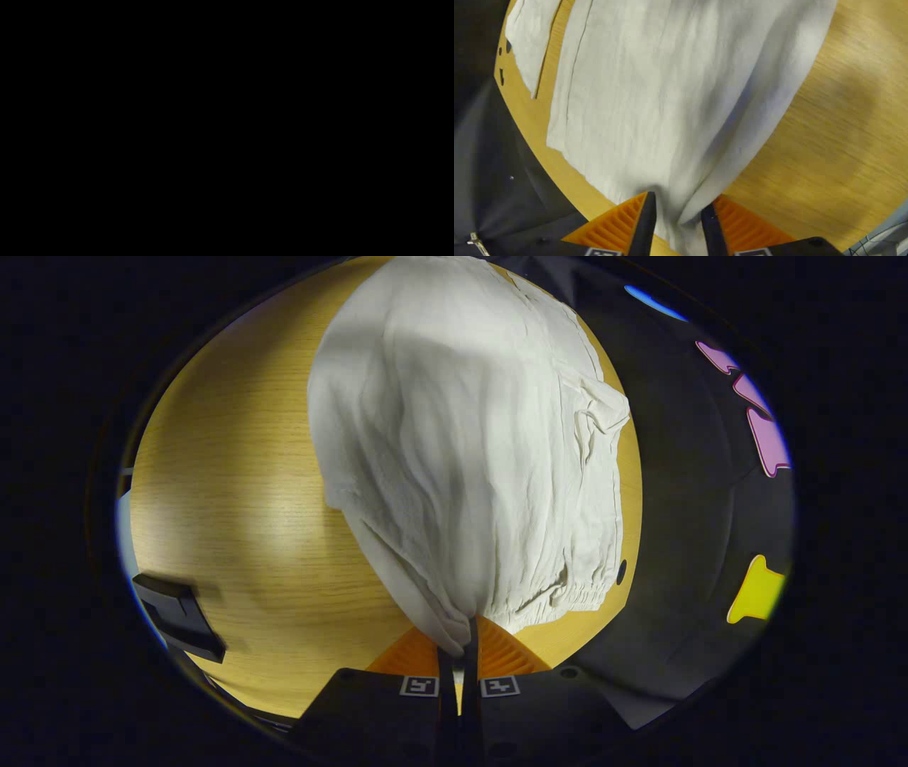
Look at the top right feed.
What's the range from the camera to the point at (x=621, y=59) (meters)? Roughly 0.156 meters.
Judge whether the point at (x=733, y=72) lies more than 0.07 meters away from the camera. Yes.
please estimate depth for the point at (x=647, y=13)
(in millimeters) Roughly 135 millimeters.
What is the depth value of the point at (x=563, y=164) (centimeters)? Roughly 25.0 centimeters.
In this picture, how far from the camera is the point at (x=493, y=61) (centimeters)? Roughly 42.8 centimeters.
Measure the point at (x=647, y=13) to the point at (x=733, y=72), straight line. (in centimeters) Roughly 8.1 centimeters.
